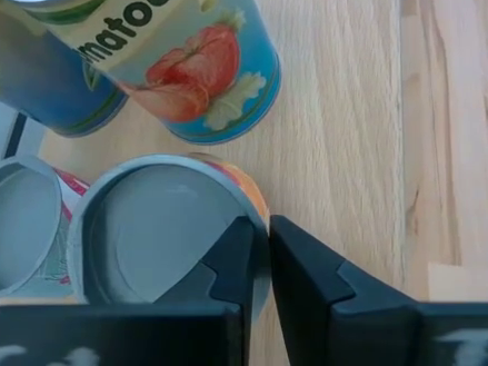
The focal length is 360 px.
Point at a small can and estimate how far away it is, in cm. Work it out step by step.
Position in the image: (17, 211)
Endpoints: (9, 295), (29, 157)
Apparent size = √((29 − 9)² + (295 − 157)²) = 139 px
Actual size ≈ 6.0 cm
Distance from the camera = focal length × actual size ÷ apparent size = 360 × 6.0 ÷ 139 = 15.5 cm
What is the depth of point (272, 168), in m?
0.157
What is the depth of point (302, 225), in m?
0.145
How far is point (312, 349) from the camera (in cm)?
6.8
